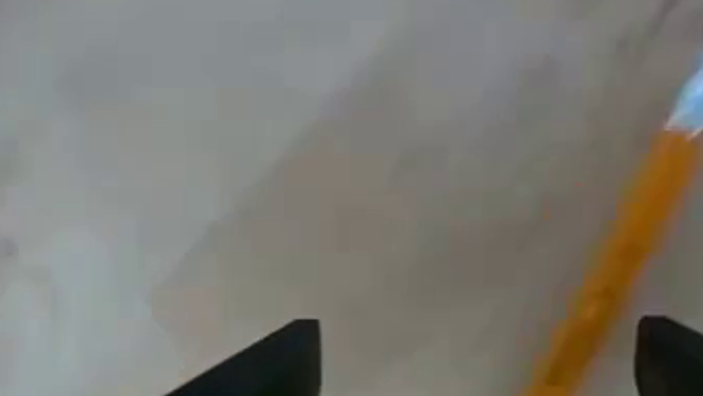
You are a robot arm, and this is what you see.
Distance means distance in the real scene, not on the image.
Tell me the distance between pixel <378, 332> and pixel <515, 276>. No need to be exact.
3 centimetres.
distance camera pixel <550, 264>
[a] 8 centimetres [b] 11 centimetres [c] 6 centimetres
[b] 11 centimetres
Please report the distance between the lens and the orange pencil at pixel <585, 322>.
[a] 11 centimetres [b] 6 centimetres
[a] 11 centimetres
